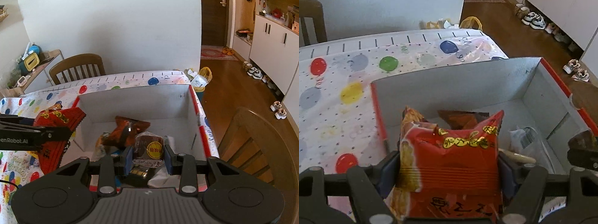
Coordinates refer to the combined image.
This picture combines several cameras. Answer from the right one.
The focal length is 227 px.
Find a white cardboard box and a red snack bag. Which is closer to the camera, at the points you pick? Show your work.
White cardboard box: at (453, 84), depth ≈ 32.4 cm
Red snack bag: at (453, 163), depth ≈ 11.8 cm
Comparison: 11.8 < 32.4
Closer to the camera: red snack bag
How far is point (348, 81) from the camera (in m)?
0.391
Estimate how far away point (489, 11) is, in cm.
225.7
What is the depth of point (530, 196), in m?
0.072
